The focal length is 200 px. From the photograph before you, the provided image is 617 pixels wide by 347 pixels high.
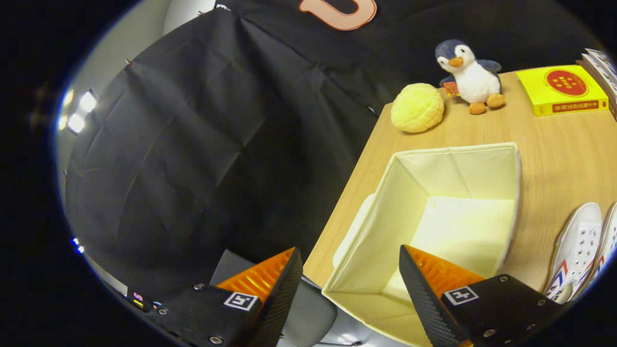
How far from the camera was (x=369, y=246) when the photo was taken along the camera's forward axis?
261 millimetres

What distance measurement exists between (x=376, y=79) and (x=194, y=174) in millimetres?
982

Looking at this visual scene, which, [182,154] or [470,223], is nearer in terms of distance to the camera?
[470,223]

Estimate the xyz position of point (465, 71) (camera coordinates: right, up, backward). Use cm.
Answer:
(35.1, 27.7, -30.1)

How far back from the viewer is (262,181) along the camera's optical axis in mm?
920

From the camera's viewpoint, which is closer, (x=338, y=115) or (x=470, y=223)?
(x=470, y=223)

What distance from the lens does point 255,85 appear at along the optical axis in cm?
87.1

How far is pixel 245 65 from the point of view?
0.837 m

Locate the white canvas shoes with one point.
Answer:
(587,246)

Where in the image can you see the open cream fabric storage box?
[370, 283]

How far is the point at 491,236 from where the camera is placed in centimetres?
19.9

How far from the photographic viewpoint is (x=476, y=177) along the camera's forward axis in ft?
0.684

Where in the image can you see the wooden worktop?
(566, 154)

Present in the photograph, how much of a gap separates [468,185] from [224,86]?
0.999 meters

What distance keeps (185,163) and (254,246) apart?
1.740ft

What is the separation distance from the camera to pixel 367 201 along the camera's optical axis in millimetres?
508

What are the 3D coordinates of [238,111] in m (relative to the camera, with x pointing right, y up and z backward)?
(-0.337, 0.321, -0.852)

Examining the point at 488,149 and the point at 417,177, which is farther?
the point at 417,177

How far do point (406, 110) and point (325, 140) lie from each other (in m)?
0.612

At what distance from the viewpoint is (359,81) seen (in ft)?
2.947
